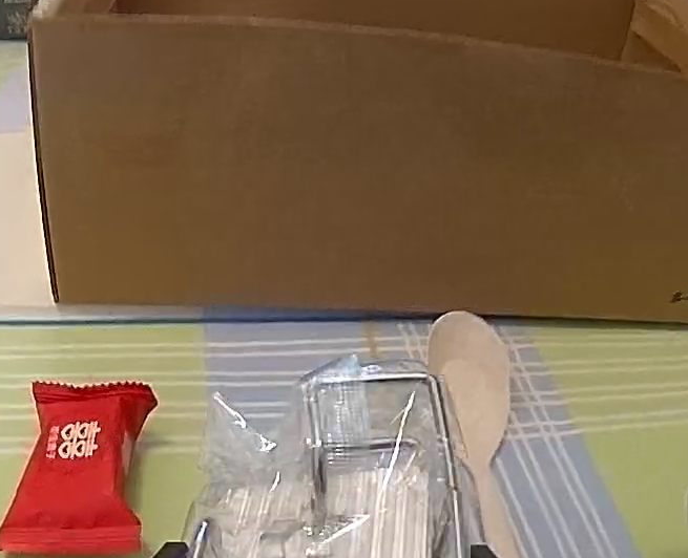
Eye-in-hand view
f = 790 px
The distance between the lens and the spot at column 240, row 98 is 27.1 centimetres.
The 3D distance between the spot at column 526, row 102 and the spot at column 513, row 238 comes to 6.4 centimetres.
The estimated distance from the spot at column 365, row 414 to the spot at column 240, row 98 is 14.5 centimetres.
Checking the spot at column 526, row 102 against the spot at column 365, row 414, the one with less depth is the spot at column 365, row 414.
A straight line from the spot at column 228, row 36 to the spot at column 465, row 191 would be 11.2 centimetres long.
